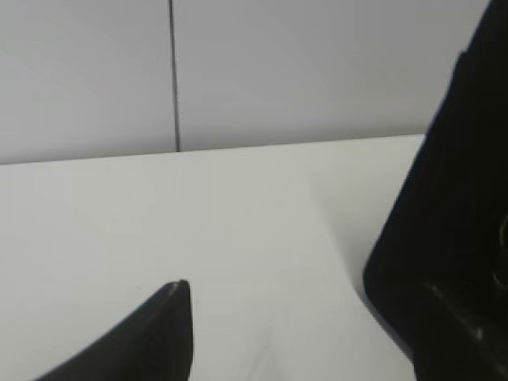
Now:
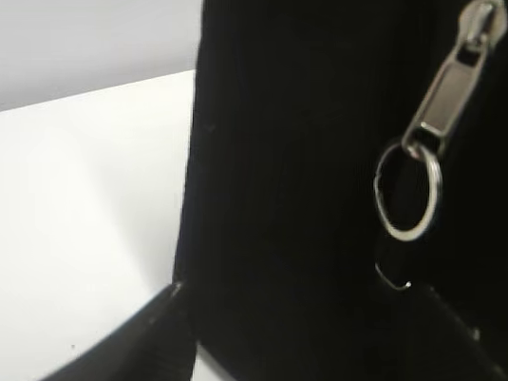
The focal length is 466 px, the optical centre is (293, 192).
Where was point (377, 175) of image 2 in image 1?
[503, 225]
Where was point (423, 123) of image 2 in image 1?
out of view
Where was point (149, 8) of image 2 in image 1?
[373, 91]
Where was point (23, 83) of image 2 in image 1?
[284, 130]
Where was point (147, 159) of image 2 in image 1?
[355, 193]
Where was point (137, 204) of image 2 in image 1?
[346, 220]
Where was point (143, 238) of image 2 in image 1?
[349, 240]
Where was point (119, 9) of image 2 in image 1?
[354, 90]
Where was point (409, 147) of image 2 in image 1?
out of view
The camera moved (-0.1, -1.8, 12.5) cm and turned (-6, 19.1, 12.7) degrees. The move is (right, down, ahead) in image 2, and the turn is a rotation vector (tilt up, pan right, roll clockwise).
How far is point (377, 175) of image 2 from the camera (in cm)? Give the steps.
Match in image 1: (503, 225)
Lens distortion: small
Corrected for the turn = (503, 225) rotated by (6, -19.1, -12.7) degrees = (333, 149)
Shift in x = 333 − 377 = -44 px
Pixels from centre = 333 − 293 = 40 px
Depth = (focal length × move right − pixels from centre × move ahead) / shift = (466 × (-0.1) − 40 × 12.5) / (-44) = (-46.6 − 500) / (-44) = -546.6 / (-44) = 12.4 cm
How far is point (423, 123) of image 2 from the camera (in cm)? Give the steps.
Match in image 1: out of view, so can't triangulate
Depth by eye ≈ 10.6 cm
